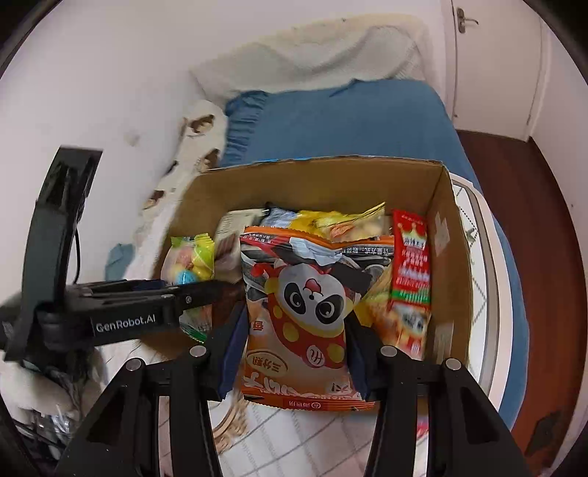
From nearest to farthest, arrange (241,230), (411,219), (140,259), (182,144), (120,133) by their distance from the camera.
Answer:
(411,219) → (241,230) → (140,259) → (120,133) → (182,144)

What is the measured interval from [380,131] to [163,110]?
125.5cm

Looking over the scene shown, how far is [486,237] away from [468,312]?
18.8cm

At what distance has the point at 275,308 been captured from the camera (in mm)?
101

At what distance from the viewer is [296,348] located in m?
0.10

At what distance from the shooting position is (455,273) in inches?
6.90

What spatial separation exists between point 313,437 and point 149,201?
1.26m

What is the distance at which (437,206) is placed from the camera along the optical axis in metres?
0.23

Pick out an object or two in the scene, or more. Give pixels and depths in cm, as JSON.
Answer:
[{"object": "orange panda snack bag", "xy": [309, 312], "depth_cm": 9.8}, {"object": "red pack", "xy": [410, 257], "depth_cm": 25.1}, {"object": "gum bag", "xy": [193, 264], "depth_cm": 19.8}]

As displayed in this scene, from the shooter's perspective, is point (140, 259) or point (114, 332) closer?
point (114, 332)

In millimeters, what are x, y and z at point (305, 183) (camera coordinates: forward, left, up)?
(285, -16, 84)

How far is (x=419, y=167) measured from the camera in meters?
0.22

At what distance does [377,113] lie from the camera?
2.954 ft

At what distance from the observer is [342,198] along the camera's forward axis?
0.29 metres

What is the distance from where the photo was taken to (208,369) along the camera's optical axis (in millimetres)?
69

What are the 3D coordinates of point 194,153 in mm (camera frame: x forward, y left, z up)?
(1119, 554, 542)

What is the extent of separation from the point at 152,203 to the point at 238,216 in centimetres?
97.9

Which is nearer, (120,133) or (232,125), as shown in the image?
(120,133)
